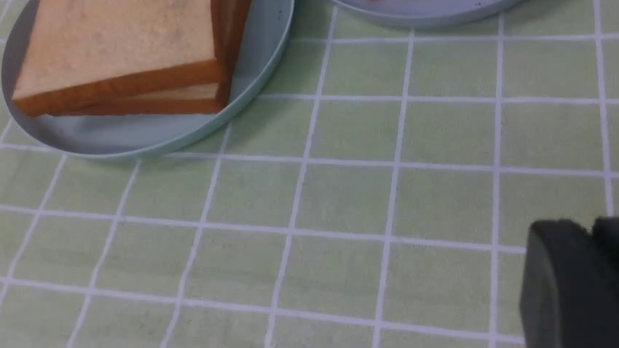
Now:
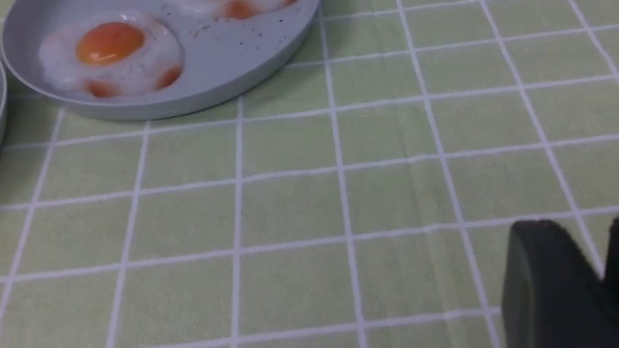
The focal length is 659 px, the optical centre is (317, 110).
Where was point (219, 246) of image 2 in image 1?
[480, 161]
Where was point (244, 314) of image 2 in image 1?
[503, 227]
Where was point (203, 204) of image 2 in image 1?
[466, 118]
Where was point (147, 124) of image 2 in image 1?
[412, 32]
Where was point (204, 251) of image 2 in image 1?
[467, 163]
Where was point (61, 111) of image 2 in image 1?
[335, 9]
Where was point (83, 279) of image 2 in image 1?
[363, 171]
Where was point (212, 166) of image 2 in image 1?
[474, 82]
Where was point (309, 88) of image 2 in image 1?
[575, 9]
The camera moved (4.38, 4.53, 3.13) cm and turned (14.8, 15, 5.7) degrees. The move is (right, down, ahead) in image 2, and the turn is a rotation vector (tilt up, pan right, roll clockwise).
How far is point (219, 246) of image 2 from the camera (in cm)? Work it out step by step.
Same point in image 1: (480, 161)
Lens distortion: small
Without the rotation = (480, 161) rotated by (-14.8, -15, -5.7) degrees = (320, 327)
Shift in x = 320 − 219 = 101 px
Pixels from centre = 320 − 317 = 3 px
Depth = (focal length × move right − pixels from centre × move ahead) ÷ shift = (659 × 4.38 − 3 × 3.13) ÷ 101 = (2886.42 − 9.39) ÷ 101 = 2877.03 ÷ 101 = 28.5 cm
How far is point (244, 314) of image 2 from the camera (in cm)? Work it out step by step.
Same point in image 1: (503, 227)
Lens distortion: small
Without the rotation = (503, 227) rotated by (-14.8, -15, -5.7) degrees = (352, 395)
Shift in x = 352 − 244 = 108 px
Pixels from centre = 352 − 317 = 35 px
Depth = (focal length × move right − pixels from centre × move ahead) ÷ shift = (659 × 4.38 − 35 × 3.13) ÷ 108 = (2886.42 − 109.55) ÷ 108 = 2776.87 ÷ 108 = 25.7 cm
